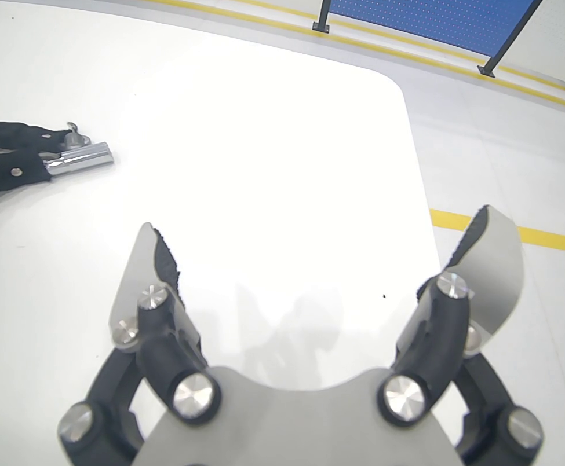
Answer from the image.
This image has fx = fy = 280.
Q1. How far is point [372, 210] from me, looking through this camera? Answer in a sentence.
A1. Point [372, 210] lies at roughly 25.9 centimeters from the camera.

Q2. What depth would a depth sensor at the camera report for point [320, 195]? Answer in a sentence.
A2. From the look of it, point [320, 195] is 26.2 centimeters from the camera.

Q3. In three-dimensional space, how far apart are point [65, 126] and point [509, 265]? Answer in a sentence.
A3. Going straight from point [65, 126] to point [509, 265] covers 35.9 centimeters.

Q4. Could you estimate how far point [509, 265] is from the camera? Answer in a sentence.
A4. Along the camera's viewing axis, point [509, 265] is 7.9 centimeters out.

